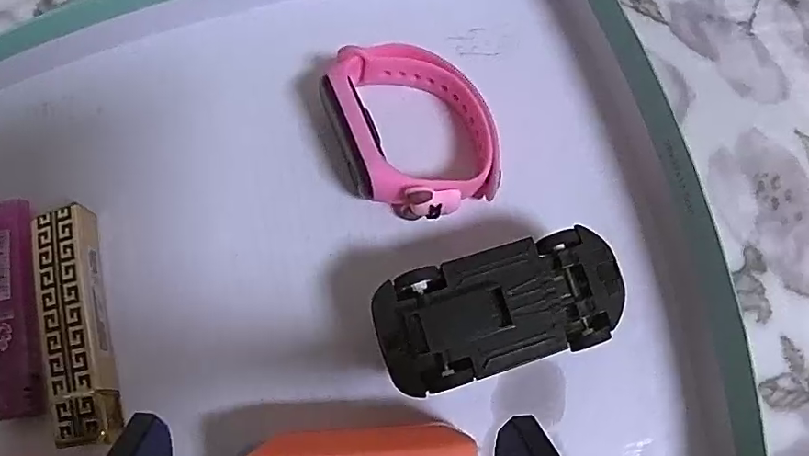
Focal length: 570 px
<question>For the black toy car, the stationary target, which direction must the teal-rimmed tray at <658, 101> be moved horizontally in the image?</question>
<answer>left</answer>
<question>Does the black toy car span less than 1.8 inches in width? Yes or no?</question>
<answer>yes</answer>
<question>The black toy car doesn't move. Which direction in the frame, up or down, does the teal-rimmed tray at <658, 101> have to travel to reach it?</question>
<answer>down</answer>
